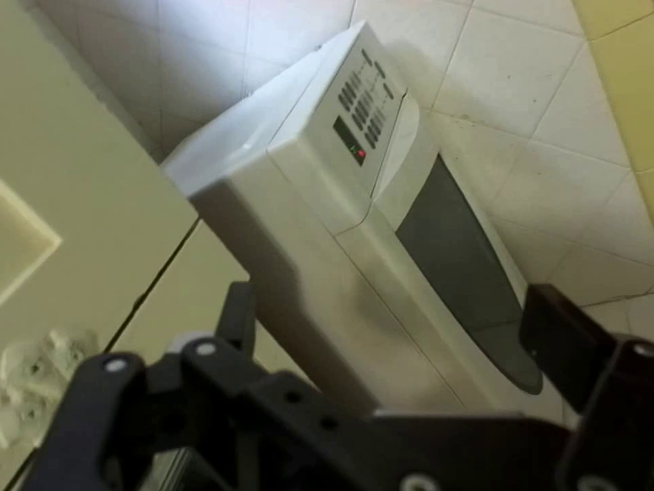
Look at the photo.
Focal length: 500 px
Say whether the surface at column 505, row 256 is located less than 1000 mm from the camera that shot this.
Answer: yes
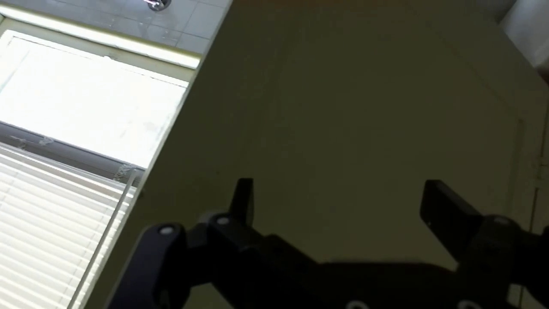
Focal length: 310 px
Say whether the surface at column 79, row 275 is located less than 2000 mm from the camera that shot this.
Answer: yes
